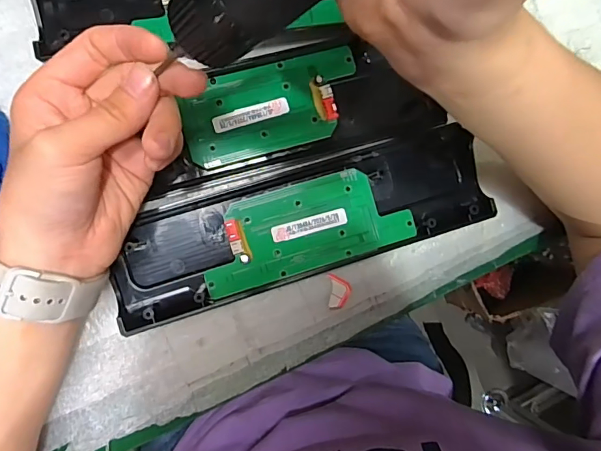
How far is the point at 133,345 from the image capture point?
279 mm

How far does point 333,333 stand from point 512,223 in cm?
14.9

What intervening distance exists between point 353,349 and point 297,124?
0.250 meters

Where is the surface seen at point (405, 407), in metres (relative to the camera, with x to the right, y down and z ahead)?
(0.076, 0.131, 0.323)

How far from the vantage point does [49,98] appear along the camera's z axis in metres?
0.212

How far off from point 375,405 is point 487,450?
102 mm

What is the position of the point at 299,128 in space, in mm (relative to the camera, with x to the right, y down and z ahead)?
(0, -63, 290)

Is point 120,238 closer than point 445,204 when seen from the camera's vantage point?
Yes

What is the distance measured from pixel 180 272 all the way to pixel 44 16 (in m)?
0.176

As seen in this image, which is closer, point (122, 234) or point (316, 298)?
point (122, 234)

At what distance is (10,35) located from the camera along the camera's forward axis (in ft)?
0.905

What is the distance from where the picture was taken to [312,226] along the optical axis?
11.32 inches

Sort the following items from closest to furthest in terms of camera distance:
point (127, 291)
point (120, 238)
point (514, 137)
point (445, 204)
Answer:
point (514, 137) < point (120, 238) < point (127, 291) < point (445, 204)

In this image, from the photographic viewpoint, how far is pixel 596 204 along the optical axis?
0.238 metres

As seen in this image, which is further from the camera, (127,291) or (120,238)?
(127,291)

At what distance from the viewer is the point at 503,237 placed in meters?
0.322

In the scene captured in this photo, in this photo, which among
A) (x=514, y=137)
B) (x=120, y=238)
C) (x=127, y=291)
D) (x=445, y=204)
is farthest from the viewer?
(x=445, y=204)

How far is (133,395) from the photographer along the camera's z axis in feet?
0.941

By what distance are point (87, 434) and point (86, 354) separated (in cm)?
5.0

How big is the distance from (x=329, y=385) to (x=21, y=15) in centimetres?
36.1

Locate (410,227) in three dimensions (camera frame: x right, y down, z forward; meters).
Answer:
(0.072, 0.001, 0.294)

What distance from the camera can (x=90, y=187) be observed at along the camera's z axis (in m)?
0.204

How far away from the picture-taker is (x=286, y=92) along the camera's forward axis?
289mm
